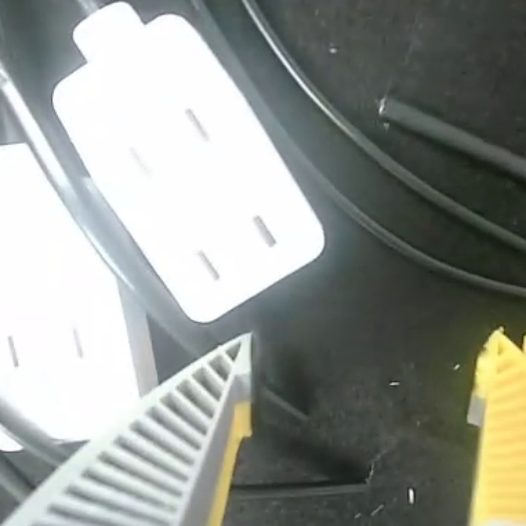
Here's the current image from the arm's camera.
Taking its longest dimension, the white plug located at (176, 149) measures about 6 cm.
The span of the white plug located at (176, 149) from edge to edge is 3 cm.
